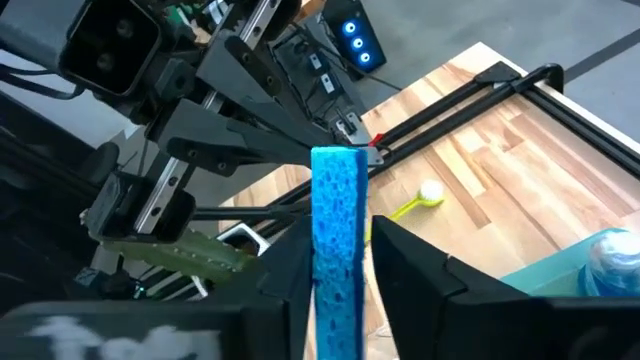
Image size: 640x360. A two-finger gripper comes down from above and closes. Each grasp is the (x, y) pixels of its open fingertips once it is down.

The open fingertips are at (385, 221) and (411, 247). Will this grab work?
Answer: No

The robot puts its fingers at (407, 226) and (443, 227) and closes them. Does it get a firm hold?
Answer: No

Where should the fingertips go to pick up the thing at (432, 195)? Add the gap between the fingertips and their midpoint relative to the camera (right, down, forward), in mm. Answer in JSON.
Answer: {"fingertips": [[413, 189], [436, 219]], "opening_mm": 75, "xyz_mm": [186, 45, 572]}

